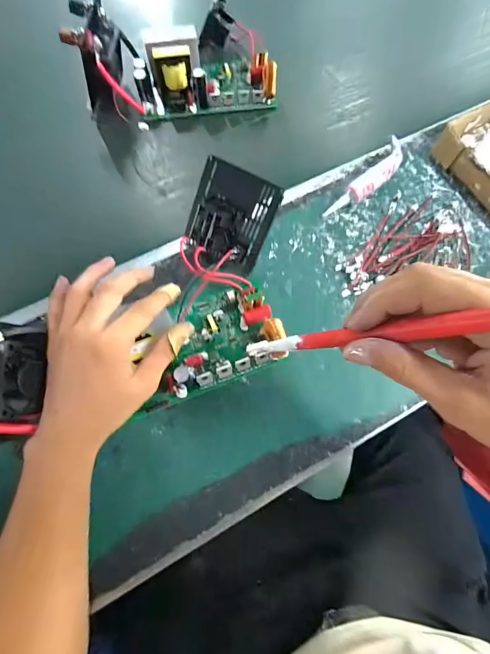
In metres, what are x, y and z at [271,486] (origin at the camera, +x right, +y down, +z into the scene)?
(0.025, 0.150, 0.311)

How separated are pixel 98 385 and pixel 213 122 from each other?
38.9cm

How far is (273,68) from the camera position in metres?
0.434

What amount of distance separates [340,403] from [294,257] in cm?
16.9

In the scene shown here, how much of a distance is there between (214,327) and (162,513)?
0.181 m

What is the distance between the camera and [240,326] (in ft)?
1.144

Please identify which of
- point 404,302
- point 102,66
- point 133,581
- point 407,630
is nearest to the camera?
point 404,302

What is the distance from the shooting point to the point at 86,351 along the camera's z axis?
9.82 inches

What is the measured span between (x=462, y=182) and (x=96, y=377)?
1.565 feet

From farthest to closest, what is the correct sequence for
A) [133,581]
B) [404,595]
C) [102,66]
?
[404,595] → [102,66] → [133,581]

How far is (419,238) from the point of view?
0.383 meters

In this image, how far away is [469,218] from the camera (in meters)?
0.408

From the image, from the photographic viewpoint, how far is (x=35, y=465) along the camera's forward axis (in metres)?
0.251

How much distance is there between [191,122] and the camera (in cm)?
45.2

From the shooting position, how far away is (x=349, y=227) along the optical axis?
396 mm

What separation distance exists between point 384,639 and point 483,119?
61.5 cm

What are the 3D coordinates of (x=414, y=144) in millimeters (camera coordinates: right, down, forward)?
(226, -244, 442)

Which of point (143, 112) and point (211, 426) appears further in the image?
point (143, 112)

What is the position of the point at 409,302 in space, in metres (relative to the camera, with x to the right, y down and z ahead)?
(0.079, -0.011, 0.158)

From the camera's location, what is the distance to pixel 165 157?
1.417 feet

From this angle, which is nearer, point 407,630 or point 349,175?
point 407,630

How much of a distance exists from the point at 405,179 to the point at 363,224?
3.62 inches
